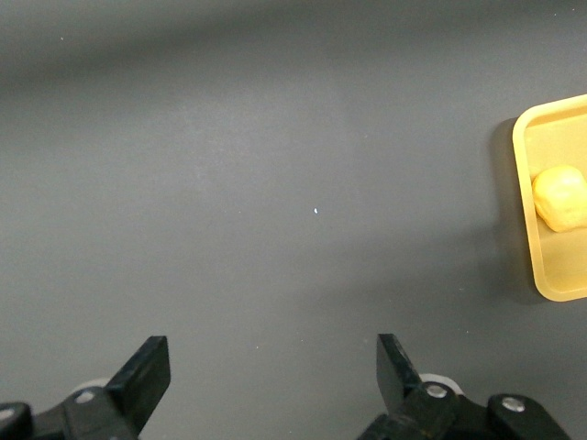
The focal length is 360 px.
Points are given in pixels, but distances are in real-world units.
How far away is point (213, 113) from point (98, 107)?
0.161 meters

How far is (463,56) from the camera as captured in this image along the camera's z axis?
18.55 inches

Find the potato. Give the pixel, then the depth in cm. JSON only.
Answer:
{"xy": [559, 197], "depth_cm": 45.1}

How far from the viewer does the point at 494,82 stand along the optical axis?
0.474m

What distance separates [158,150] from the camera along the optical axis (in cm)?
49.6

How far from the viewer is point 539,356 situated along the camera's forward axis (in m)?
0.518

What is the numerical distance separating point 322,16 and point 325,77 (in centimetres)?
8.0

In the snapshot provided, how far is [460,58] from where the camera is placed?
471 mm

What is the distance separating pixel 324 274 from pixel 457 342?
0.221 m

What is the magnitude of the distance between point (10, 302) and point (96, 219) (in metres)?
0.188

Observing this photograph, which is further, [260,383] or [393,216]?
[260,383]

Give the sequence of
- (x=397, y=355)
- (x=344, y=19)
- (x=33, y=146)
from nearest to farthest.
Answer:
(x=397, y=355), (x=344, y=19), (x=33, y=146)

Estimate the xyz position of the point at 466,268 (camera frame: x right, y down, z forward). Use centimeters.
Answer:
(24.3, 6.3, 50.5)

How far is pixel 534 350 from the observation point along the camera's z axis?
517 millimetres

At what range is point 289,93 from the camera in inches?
18.99

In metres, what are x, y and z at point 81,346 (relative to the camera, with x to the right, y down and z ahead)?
(-0.326, 0.185, 0.534)

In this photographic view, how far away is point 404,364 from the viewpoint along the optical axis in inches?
4.81

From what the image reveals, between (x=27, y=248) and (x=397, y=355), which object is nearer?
(x=397, y=355)
